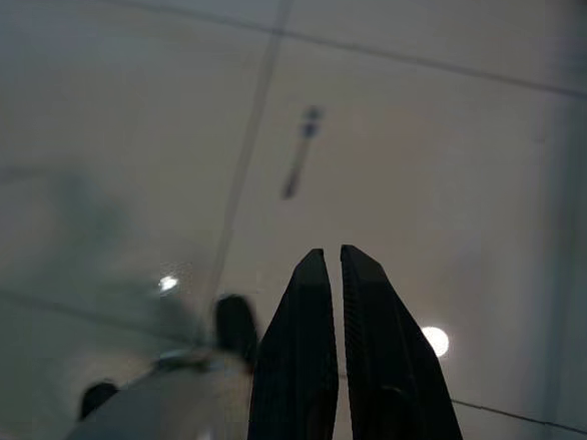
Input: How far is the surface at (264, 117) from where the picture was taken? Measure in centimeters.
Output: 73 cm
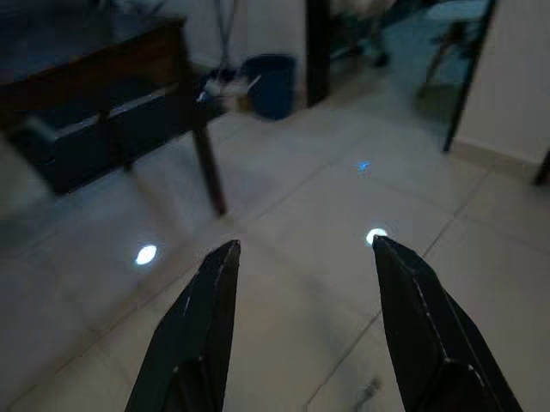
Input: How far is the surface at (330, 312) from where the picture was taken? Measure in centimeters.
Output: 97 cm
